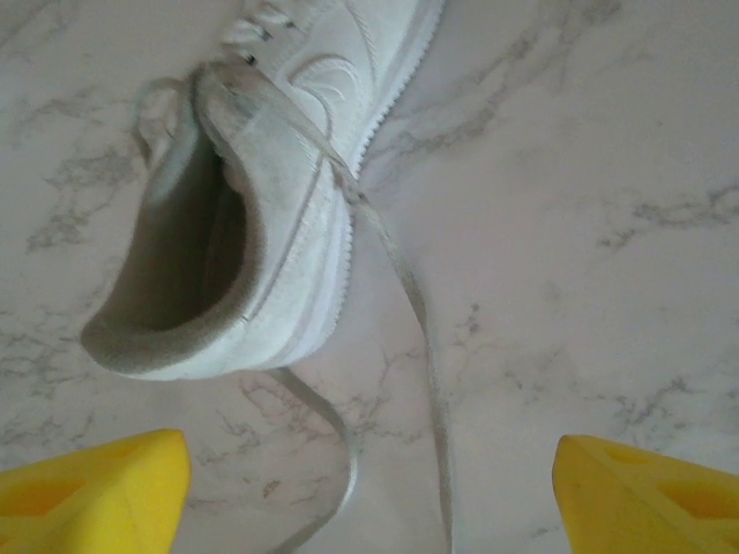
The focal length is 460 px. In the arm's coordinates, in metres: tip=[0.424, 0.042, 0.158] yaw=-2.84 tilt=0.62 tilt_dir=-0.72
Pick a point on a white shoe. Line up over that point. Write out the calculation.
White shoe: pixel (268, 300)
Spot straight below the gripper: (473, 377)
Error right in the image ≈ -0.069 m
Error up in the image ≈ 0.035 m
Image right, in the arm's axes = (cos(yaw), sin(yaw)) = (cos(-2.84), sin(-2.84)) = (-0.955, -0.297)
Image up, in the arm's axes = (-sin(yaw), cos(yaw)) = (0.297, -0.955)
Move = error right * image right + error up * image up = -0.069 * (-0.955, -0.297) + 0.035 * (0.297, -0.955) = (0.076, -0.013) m
Goal = tip + move = (0.424, 0.042) + (0.076, -0.013) = (0.500, 0.029) m
Distance to move = sqrt(0.076^2 + (-0.013)^2) = 0.077 m
Lined up before moving (within 0.02 m)? 0.077 >= 0.02, so no
